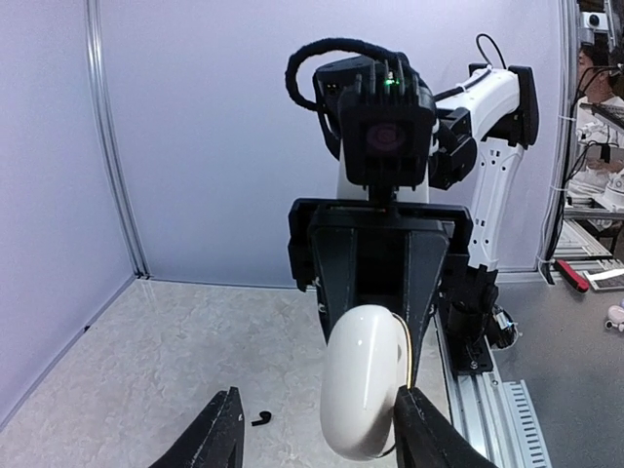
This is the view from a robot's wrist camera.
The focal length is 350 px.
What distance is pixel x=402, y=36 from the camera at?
553 mm.

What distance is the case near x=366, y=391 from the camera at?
93 mm.

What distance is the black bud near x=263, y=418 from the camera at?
430 mm.

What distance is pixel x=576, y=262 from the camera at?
697 mm.

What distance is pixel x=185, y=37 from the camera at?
606 mm.

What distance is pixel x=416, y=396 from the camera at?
84 mm.

